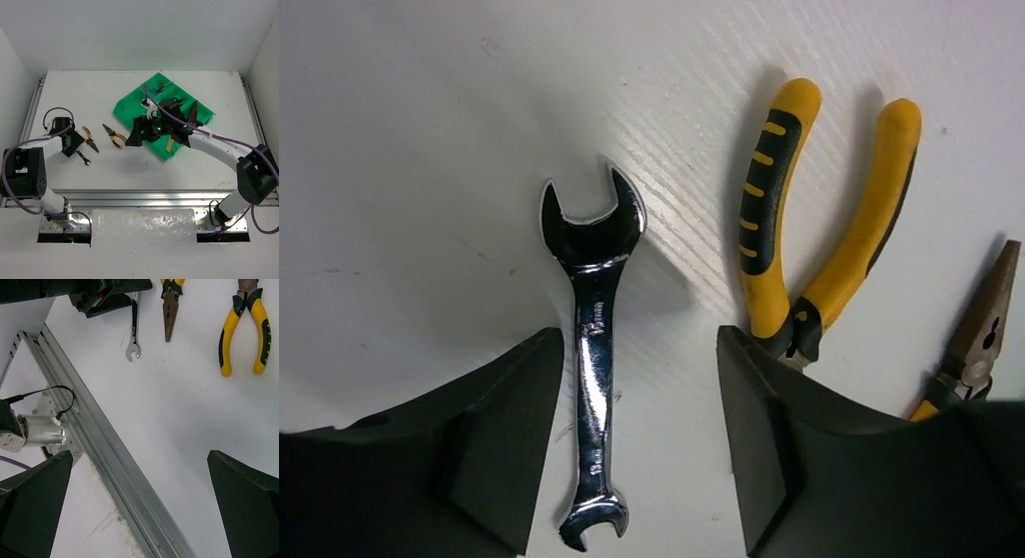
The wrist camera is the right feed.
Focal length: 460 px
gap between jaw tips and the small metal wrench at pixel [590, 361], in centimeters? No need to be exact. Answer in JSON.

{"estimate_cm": 2}

